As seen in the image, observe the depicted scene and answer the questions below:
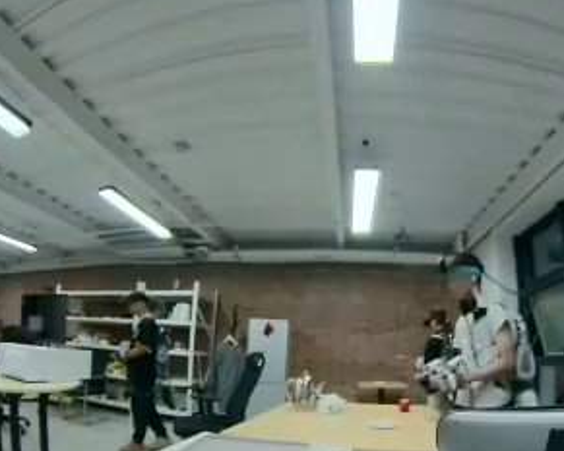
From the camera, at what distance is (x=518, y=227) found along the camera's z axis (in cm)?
282.2

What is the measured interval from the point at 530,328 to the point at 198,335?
460.2 cm

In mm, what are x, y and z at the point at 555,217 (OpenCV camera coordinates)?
(2729, -276, 2299)

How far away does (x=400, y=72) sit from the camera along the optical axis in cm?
185.1

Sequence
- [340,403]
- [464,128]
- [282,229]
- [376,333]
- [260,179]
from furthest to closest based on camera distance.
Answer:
[282,229], [376,333], [260,179], [464,128], [340,403]

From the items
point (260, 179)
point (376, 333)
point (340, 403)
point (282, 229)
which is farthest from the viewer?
point (282, 229)

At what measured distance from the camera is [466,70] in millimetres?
1688

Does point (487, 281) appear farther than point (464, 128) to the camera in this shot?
Yes

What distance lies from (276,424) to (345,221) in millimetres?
3026

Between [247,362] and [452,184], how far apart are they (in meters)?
2.759

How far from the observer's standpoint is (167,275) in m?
4.970

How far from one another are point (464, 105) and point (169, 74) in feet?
6.802

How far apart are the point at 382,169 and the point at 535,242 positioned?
2.037 m

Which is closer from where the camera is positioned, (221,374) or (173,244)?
(221,374)

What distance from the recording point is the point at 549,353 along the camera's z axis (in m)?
2.085

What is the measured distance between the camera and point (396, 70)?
1.848 m

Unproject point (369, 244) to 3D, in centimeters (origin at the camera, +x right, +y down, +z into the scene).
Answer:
(130.7, 26.0, 434.9)

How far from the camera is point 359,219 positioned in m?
3.113

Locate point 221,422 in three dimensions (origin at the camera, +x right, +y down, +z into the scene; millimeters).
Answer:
(-567, 1584, 2075)

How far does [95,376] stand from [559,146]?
222.45 inches

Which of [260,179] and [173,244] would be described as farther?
[173,244]

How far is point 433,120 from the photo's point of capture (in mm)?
2168

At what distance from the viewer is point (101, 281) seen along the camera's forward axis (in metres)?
5.260
